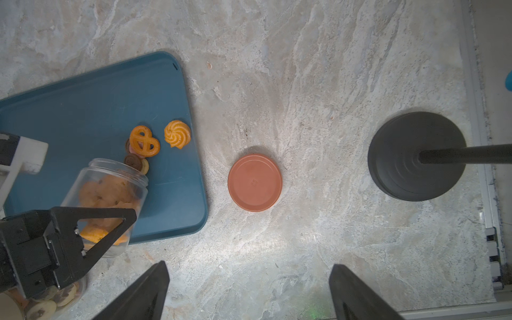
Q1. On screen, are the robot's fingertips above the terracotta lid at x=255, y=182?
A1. no

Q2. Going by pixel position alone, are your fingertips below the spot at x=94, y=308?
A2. no

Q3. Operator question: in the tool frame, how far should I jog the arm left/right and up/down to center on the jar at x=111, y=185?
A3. left by 184 mm, down by 36 mm

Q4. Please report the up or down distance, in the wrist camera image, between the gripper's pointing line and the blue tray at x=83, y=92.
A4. up by 62 mm

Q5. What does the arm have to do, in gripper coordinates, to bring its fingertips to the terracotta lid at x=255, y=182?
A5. right by 8 mm, down by 48 mm, forward by 169 mm

